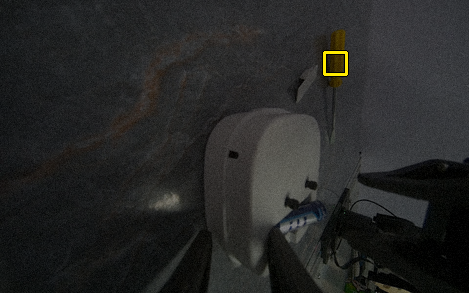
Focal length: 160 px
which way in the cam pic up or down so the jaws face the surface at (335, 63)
Move up in the image.

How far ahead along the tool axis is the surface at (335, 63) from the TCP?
18.4cm ahead.

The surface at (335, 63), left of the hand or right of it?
I'd say right.

